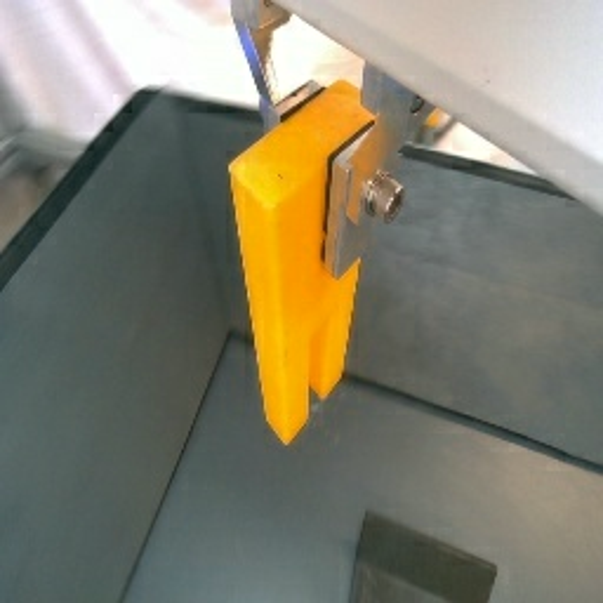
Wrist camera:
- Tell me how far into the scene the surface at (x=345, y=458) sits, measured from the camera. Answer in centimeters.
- 41.2 cm.
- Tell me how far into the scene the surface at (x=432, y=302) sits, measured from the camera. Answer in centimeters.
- 41.9 cm.
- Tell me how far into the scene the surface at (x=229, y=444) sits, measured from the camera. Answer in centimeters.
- 42.2 cm.
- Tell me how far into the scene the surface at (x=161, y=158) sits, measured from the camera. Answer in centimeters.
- 44.5 cm.
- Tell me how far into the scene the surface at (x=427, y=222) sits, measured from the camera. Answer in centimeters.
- 41.2 cm.
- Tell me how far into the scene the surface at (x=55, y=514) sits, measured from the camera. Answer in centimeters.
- 32.0 cm.
